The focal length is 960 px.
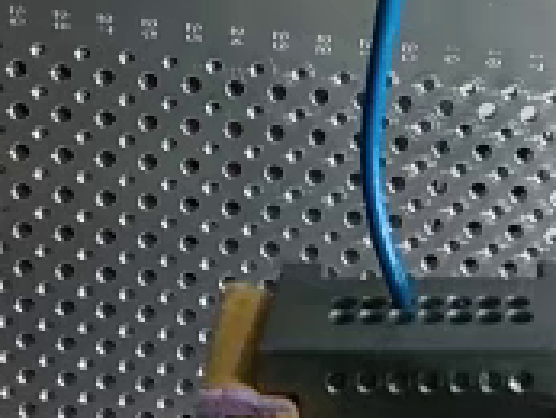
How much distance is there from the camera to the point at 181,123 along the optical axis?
47.2 centimetres

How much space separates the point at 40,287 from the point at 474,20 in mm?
253

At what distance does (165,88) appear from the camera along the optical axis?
0.468m

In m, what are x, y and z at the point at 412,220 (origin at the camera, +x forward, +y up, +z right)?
(0.474, -0.006, 0.066)

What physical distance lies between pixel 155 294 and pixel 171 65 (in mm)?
116

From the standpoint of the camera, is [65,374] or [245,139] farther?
[65,374]

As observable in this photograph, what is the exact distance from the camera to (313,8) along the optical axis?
0.447 m

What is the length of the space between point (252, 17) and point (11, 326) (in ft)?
0.661

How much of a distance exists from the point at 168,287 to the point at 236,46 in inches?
5.02

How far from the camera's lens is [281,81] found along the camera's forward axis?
0.460 metres

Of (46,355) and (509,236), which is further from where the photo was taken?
(46,355)

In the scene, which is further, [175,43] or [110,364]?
[110,364]

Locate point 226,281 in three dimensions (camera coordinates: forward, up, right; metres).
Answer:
(0.502, -0.037, -0.026)

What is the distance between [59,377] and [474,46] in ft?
0.890

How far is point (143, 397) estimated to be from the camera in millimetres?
522

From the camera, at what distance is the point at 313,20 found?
17.66 inches

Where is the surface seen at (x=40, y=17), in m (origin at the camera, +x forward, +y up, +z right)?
(0.464, 0.088, -0.108)

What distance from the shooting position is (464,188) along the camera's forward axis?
0.465 metres

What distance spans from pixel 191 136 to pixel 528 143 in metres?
0.162

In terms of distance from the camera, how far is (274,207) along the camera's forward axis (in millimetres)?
484

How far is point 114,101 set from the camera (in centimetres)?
47.3
